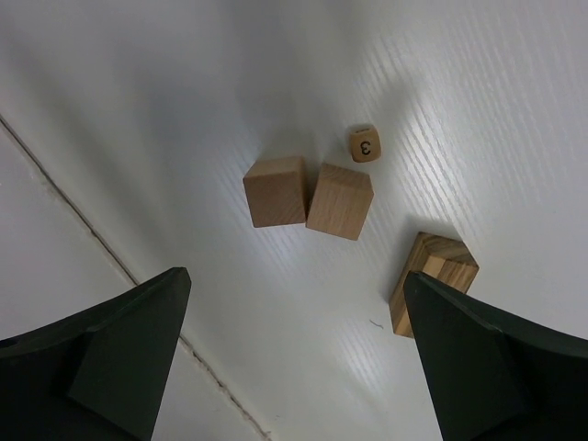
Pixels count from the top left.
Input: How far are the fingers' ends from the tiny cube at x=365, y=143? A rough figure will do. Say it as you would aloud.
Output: Eight centimetres
